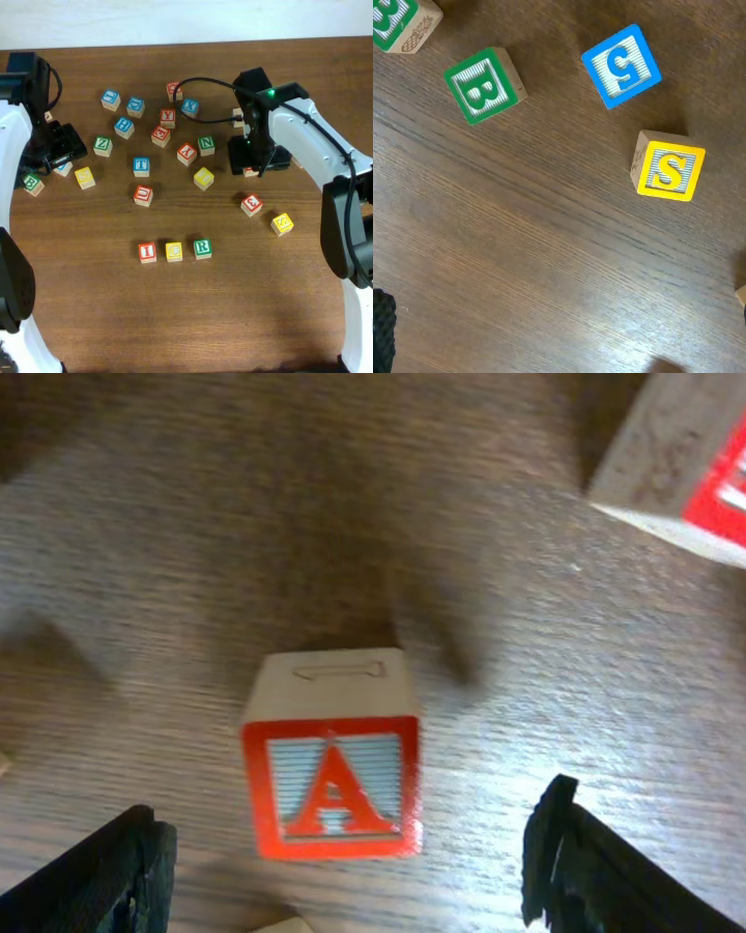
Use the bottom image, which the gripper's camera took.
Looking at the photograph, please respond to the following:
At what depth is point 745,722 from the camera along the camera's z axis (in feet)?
0.407

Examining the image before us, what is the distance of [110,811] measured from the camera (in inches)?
4.91

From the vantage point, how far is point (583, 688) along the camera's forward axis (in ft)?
0.388

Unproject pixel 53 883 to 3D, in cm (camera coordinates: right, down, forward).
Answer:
(-4.0, 2.9, 5.9)

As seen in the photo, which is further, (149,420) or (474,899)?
(474,899)

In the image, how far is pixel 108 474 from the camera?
94mm

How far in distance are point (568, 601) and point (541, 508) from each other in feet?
0.067

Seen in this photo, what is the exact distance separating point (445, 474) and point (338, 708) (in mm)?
50

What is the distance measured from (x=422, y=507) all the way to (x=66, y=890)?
0.283ft

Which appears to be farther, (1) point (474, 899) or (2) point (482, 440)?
(1) point (474, 899)

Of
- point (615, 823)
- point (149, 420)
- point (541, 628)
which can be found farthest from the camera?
point (615, 823)

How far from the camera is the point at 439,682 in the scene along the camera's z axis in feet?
0.380

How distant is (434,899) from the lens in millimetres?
141

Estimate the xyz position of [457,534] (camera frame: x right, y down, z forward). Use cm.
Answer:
(1.7, -2.4, 10.3)

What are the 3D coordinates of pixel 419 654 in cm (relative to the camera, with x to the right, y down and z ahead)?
(1.0, 0.0, 11.3)

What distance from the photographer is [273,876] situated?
135 mm

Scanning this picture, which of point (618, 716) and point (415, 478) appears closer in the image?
point (415, 478)

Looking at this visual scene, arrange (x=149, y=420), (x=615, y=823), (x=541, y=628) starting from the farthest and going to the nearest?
(x=615, y=823) > (x=541, y=628) > (x=149, y=420)

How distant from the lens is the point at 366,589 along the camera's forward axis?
0.107 metres

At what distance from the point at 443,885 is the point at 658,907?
86 millimetres

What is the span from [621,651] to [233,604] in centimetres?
8.5

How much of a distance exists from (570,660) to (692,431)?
0.166 ft

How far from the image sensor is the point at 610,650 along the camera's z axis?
115mm
